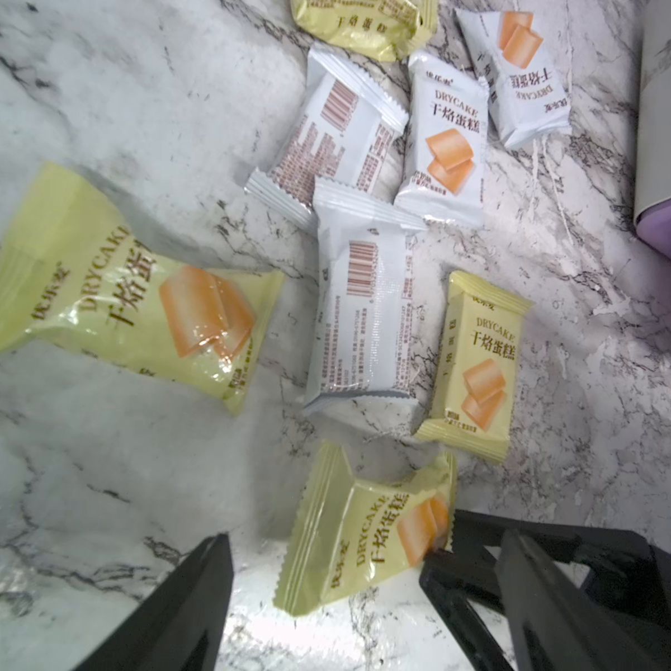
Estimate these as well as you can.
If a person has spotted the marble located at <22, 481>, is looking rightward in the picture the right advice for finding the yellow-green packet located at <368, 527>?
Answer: Yes.
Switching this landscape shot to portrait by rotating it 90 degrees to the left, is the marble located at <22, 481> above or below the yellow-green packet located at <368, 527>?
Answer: Below.
